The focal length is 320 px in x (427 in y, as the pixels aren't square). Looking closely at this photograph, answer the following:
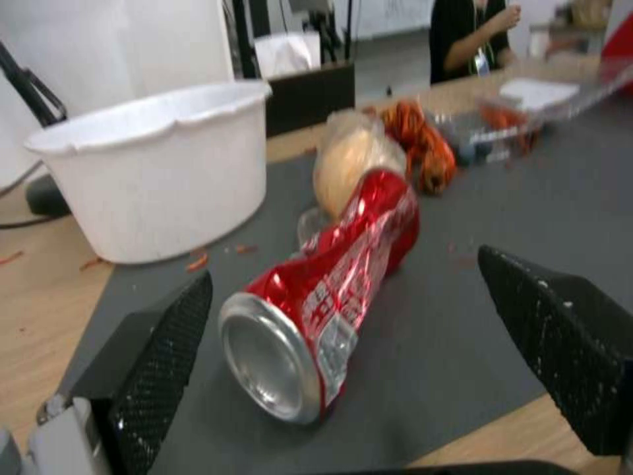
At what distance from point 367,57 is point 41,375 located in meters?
2.792

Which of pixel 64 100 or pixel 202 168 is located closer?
pixel 202 168

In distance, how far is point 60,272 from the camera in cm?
30.9

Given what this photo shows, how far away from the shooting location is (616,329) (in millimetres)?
71

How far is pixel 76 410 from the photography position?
0.214 ft

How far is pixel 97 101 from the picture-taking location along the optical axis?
0.589 m

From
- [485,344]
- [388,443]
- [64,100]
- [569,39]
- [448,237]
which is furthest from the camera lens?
[569,39]

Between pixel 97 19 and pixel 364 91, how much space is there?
2430 millimetres

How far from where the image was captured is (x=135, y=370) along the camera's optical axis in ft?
0.245

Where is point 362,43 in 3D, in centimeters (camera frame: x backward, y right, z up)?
(-258.3, 38.1, 119.2)

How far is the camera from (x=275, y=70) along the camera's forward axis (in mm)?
612

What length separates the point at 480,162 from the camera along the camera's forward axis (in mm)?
370

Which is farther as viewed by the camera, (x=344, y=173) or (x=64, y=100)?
(x=64, y=100)

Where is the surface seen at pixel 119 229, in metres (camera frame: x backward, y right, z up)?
(-0.269, -0.165, 0.007)

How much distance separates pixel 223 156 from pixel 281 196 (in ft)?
0.332

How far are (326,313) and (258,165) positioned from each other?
21.4 centimetres

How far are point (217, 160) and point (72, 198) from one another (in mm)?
122

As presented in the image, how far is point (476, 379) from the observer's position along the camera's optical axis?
15.9cm

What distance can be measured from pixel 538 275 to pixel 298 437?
4.39 inches

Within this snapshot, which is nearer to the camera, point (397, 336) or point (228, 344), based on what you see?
point (228, 344)

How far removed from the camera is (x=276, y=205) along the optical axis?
13.91 inches

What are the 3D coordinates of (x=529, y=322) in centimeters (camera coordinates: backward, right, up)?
(-9.1, 6.1, -1.8)

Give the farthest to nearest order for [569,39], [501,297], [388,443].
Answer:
[569,39] → [388,443] → [501,297]
